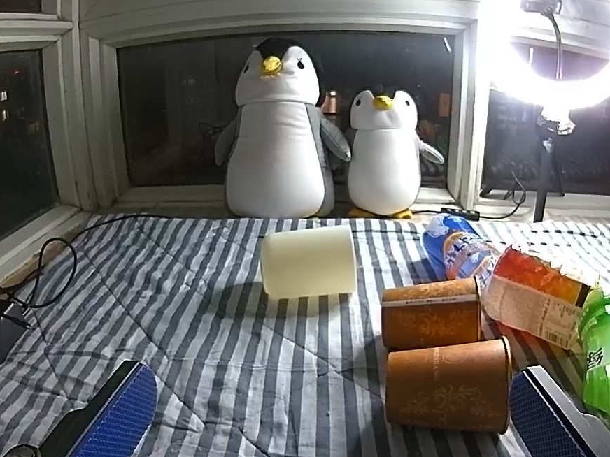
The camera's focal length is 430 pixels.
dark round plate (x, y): Not found
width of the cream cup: 10.2 centimeters
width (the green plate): Green plate not found
